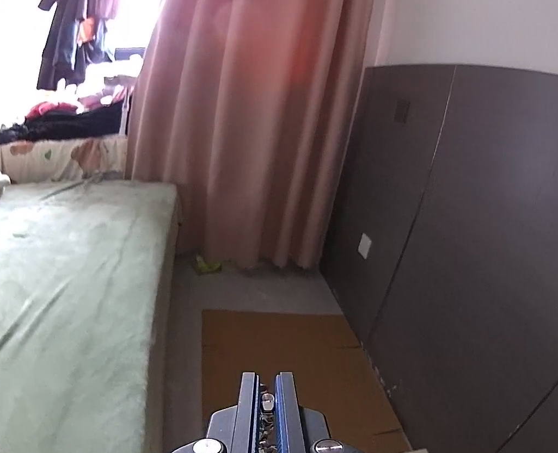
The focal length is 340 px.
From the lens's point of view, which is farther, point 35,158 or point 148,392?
point 35,158

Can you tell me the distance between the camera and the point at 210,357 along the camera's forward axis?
114.0cm

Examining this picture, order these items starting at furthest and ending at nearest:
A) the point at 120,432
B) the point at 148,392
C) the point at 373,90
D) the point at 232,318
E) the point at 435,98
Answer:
1. the point at 373,90
2. the point at 232,318
3. the point at 435,98
4. the point at 148,392
5. the point at 120,432

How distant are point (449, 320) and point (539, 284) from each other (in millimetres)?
333

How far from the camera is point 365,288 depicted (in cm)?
139.3

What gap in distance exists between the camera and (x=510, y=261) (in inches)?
27.09

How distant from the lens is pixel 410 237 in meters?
1.129

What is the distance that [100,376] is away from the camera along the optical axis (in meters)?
0.470

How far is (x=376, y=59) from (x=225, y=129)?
848mm

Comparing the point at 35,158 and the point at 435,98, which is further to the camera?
the point at 35,158

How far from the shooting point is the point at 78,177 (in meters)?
1.456

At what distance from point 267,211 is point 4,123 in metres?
1.641

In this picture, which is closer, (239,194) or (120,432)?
(120,432)

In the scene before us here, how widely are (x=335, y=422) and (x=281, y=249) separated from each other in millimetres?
955

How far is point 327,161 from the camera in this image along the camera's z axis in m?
1.600

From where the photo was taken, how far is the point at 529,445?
1.555 feet

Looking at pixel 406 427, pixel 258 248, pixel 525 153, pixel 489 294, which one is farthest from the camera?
pixel 258 248

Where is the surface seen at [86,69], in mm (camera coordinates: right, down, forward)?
(-1180, -1074, 1728)

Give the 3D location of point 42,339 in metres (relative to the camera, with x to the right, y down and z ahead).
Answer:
(-0.462, 0.197, 0.507)

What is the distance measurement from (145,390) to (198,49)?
53.69 inches

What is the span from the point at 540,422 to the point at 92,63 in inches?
102.85

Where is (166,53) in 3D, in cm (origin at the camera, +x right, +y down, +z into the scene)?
(-47.9, -80.2, 130.2)

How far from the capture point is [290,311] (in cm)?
149.2
